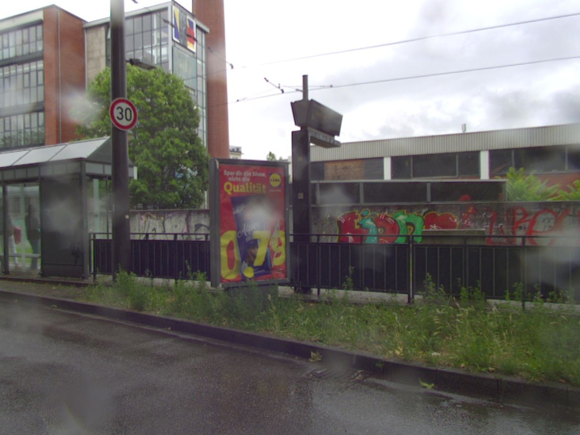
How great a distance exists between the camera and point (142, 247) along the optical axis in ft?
30.7

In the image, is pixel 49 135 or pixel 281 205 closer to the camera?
pixel 281 205

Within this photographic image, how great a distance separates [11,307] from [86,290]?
1.38 m

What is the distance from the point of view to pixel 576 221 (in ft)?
54.2

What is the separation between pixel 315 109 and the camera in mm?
8463

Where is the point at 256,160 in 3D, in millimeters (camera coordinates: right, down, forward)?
(-514, -837, 7340)

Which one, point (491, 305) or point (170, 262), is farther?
point (170, 262)

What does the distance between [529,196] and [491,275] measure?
11.5m

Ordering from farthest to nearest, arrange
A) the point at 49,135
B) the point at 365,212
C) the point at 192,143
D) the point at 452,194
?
the point at 49,135, the point at 192,143, the point at 452,194, the point at 365,212

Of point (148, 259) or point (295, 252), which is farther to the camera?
point (148, 259)

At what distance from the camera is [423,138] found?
23.2 meters

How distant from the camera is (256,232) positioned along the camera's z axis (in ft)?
24.3

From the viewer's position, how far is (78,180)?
10031 millimetres

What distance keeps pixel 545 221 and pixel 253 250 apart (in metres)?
12.5

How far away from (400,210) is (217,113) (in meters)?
11.2

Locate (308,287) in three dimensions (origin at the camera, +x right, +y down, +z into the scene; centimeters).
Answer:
(29, 111, 803)

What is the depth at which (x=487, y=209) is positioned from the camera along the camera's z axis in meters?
16.7

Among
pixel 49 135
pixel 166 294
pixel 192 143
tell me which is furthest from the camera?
pixel 49 135

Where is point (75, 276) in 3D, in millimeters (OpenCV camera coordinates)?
(-4627, 1248, 10089)

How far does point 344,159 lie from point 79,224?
16158 mm

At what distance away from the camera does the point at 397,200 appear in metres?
17.4

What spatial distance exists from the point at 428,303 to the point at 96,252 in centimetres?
652

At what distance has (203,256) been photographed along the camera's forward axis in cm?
878
